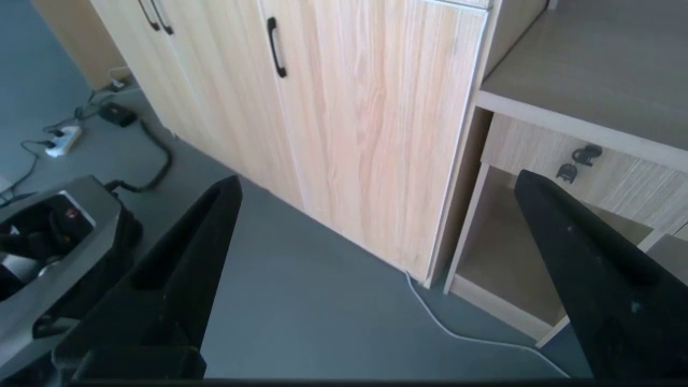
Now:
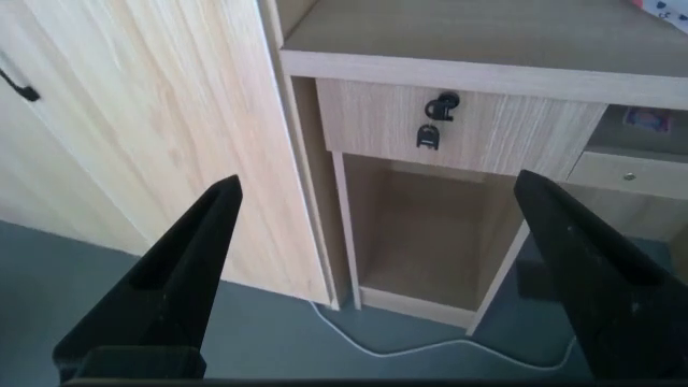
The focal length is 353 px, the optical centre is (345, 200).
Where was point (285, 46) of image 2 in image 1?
[482, 87]
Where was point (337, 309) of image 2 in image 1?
[427, 287]
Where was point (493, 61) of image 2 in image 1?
[639, 134]
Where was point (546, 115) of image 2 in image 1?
[670, 180]
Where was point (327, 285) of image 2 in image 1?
[430, 263]
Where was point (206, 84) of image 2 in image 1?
[413, 97]
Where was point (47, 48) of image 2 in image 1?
[312, 50]
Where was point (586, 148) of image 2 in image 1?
out of view
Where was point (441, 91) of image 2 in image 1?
[588, 144]
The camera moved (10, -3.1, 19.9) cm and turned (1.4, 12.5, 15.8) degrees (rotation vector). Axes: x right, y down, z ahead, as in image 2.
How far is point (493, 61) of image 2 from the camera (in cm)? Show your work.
Match in image 1: (639, 134)
Lens distortion: small
With the camera's turn undone = (639, 134) rotated by (-1.4, -12.5, -15.8) degrees = (504, 93)
Shift in y = 93 - 61 = 32 px
Pixels from centre = 93 - 200 = -107 px
Depth = (focal length × move down - pixels from centre × move ahead) / shift = (353 × (-3.1) - (-107) × 19.9) / 32 = (-1094.3 - (-2129.3)) / 32 = 1035 / 32 = 32.3 cm
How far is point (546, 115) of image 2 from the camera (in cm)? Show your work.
Match in image 1: (670, 180)
Lens distortion: small
With the camera's turn undone = (670, 180) rotated by (-1.4, -12.5, -15.8) degrees = (537, 126)
Shift in y = 126 - 115 = 11 px
Pixels from centre = 126 - 200 = -74 px
Depth = (focal length × move down - pixels from centre × move ahead) / shift = (353 × (-3.1) - (-74) × 19.9) / 11 = (-1094.3 - (-1472.6)) / 11 = 378.3 / 11 = 34.4 cm
